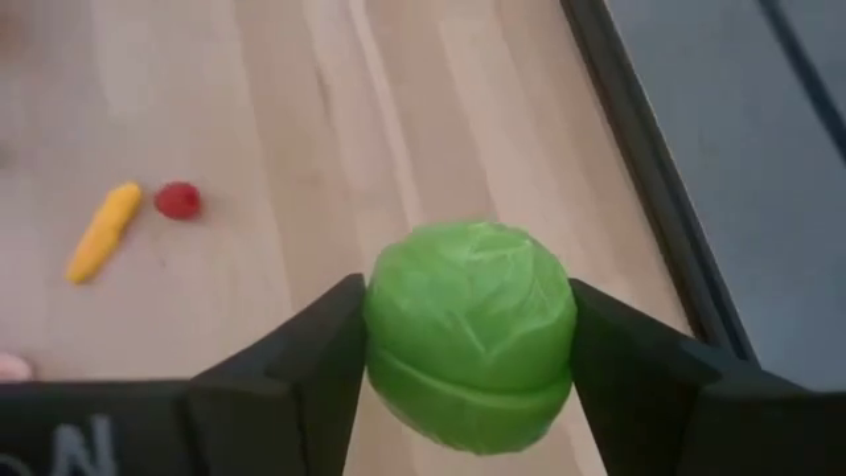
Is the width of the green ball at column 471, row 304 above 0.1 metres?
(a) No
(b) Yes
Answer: a
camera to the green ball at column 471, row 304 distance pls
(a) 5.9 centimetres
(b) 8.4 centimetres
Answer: b
